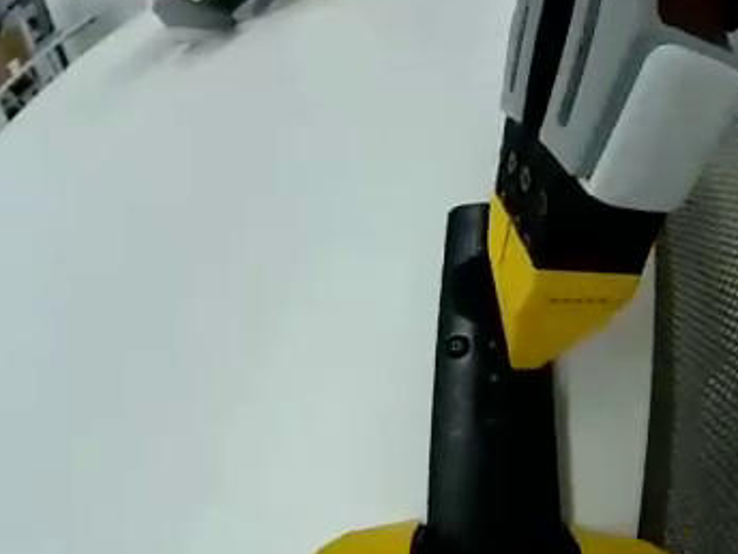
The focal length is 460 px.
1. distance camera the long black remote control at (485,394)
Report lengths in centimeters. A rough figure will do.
13 centimeters
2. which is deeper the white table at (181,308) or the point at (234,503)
the white table at (181,308)
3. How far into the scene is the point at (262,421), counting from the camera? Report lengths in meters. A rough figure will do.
0.16 meters
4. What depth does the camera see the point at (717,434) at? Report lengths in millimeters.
112 millimeters
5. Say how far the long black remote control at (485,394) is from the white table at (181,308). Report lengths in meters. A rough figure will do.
0.15 meters
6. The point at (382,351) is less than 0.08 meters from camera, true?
no
